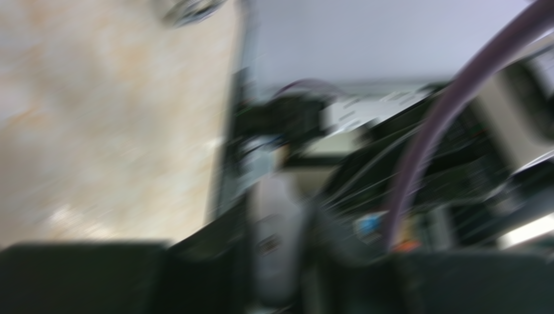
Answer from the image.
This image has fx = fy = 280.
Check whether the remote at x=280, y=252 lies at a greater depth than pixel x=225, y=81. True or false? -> False.
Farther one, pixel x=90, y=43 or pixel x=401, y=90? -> Pixel x=401, y=90.
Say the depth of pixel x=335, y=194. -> 199 millimetres.
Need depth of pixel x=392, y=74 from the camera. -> 835 millimetres.
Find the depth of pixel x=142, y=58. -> 219 millimetres.
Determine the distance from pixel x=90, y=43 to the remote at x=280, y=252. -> 168 millimetres.
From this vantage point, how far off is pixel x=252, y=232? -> 99 millimetres.
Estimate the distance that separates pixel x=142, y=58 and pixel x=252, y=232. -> 188 millimetres.
